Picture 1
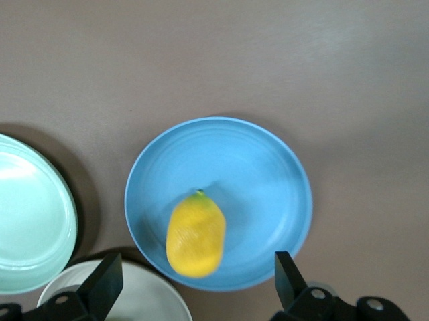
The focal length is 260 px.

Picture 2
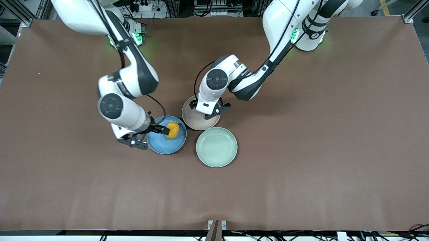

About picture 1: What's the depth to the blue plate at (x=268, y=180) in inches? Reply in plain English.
The blue plate at (x=268, y=180) sits 11.0 inches from the camera.

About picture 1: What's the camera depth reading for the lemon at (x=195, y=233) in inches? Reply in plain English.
The lemon at (x=195, y=233) is at a depth of 9.5 inches.

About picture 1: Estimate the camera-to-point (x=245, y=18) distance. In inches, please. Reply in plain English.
Relative to the camera, point (x=245, y=18) sits at a depth of 10.1 inches.

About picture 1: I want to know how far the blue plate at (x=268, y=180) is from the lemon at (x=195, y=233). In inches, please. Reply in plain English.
The direct distance between the blue plate at (x=268, y=180) and the lemon at (x=195, y=233) works out to 3.8 inches.

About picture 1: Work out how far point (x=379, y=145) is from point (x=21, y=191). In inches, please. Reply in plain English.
Measured point to point, point (x=379, y=145) and point (x=21, y=191) are 16.0 inches apart.

